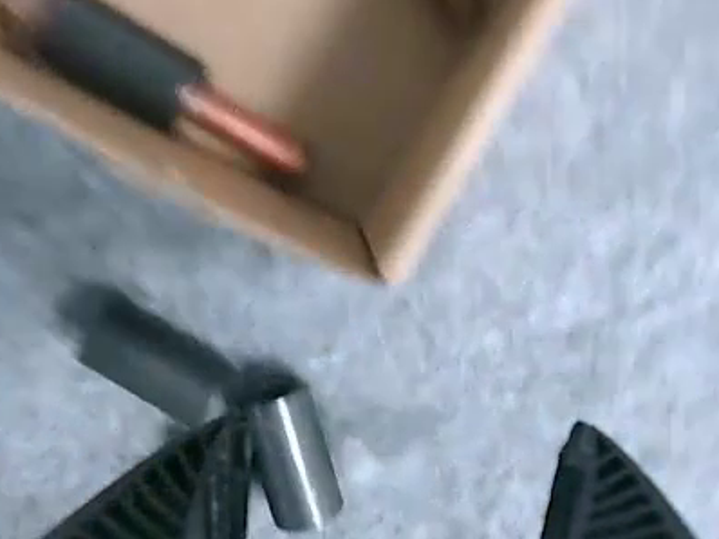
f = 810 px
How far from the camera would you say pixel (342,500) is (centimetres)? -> 19.5 cm
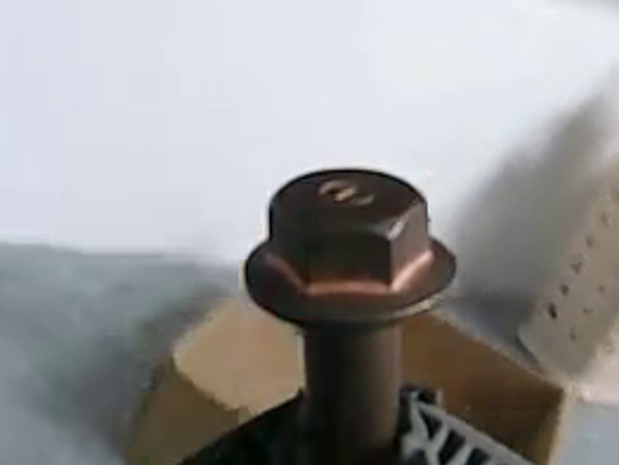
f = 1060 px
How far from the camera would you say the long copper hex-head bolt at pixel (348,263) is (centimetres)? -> 10.6 cm
